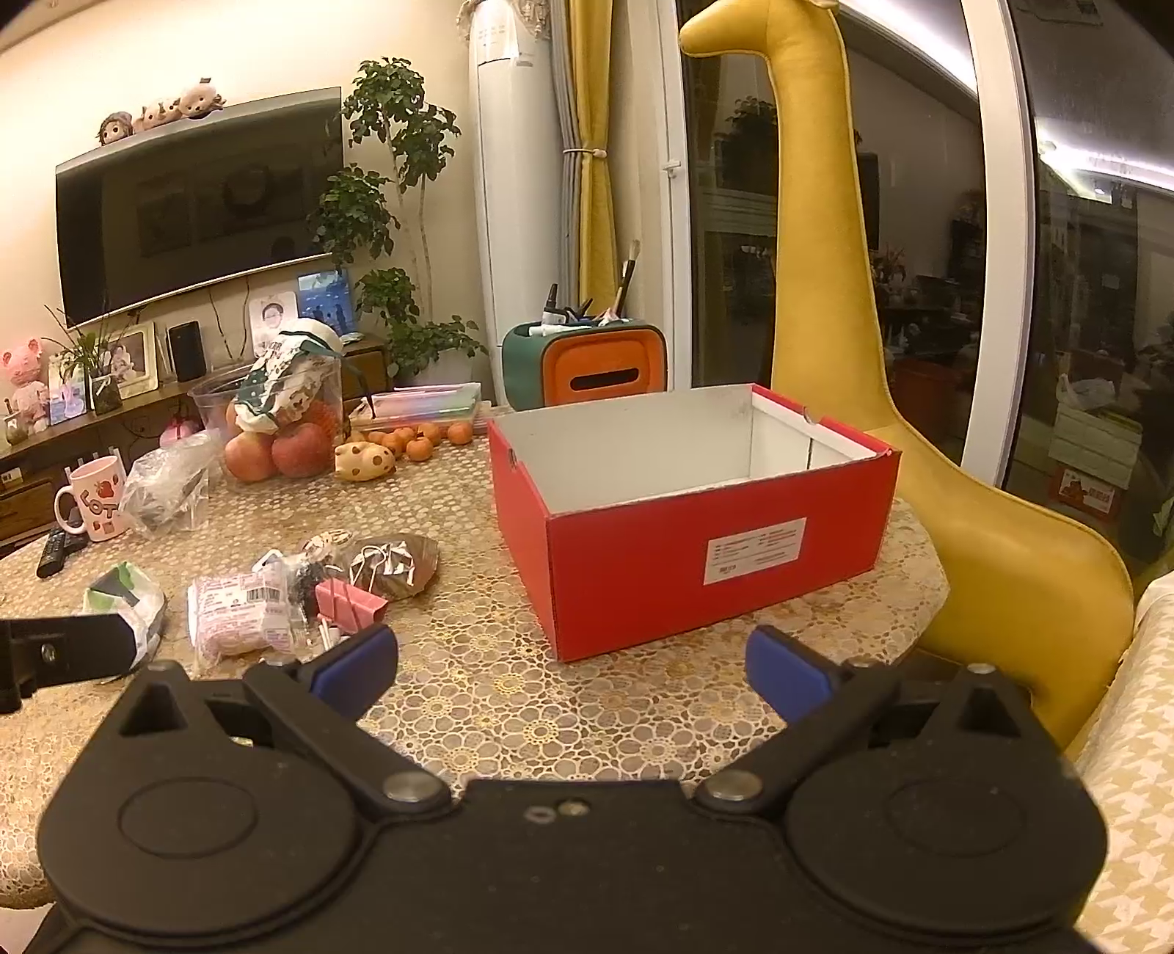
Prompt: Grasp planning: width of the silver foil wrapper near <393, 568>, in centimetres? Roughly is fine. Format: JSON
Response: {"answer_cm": 5}

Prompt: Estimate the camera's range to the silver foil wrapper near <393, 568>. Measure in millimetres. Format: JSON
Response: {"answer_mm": 414}

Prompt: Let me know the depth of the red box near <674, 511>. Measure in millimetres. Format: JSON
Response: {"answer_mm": 322}

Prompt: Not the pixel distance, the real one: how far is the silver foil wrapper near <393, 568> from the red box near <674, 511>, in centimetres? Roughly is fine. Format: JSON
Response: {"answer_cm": 23}

